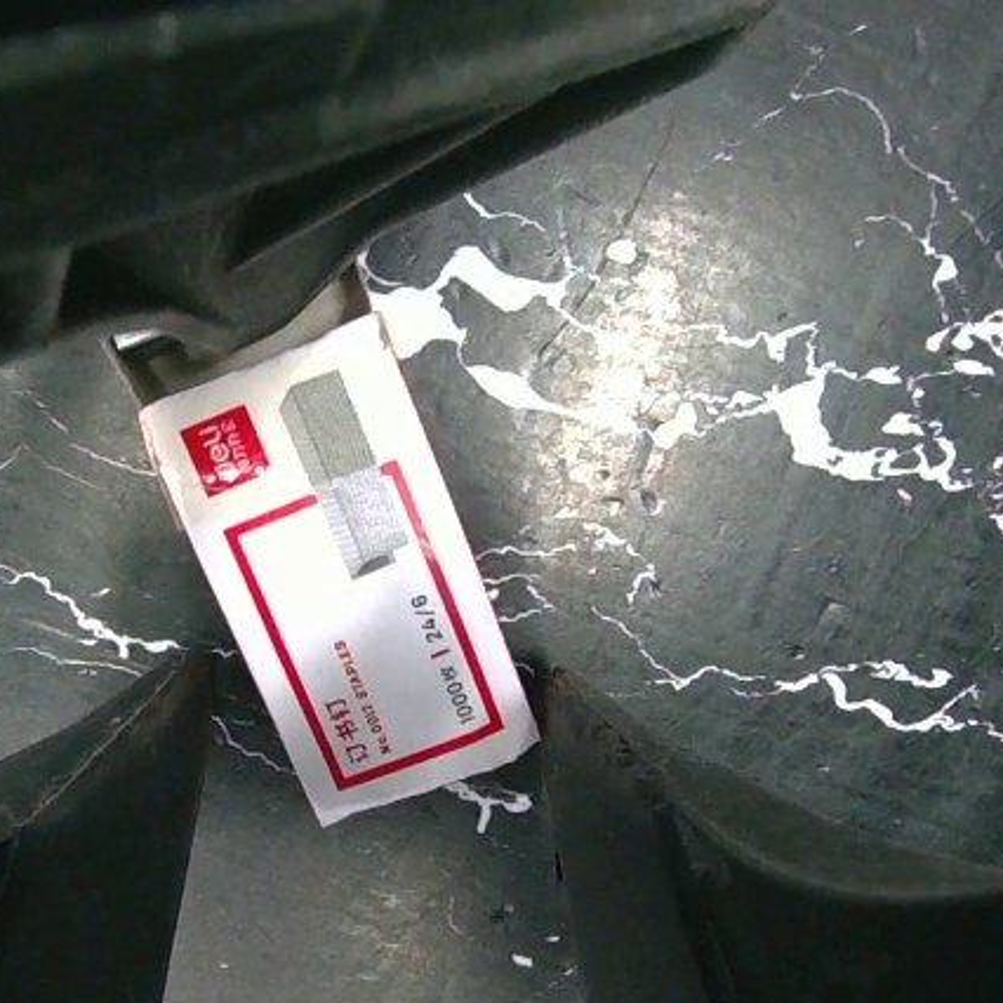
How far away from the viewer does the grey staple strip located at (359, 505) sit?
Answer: 13.3 centimeters
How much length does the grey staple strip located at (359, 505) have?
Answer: 2.8 centimeters
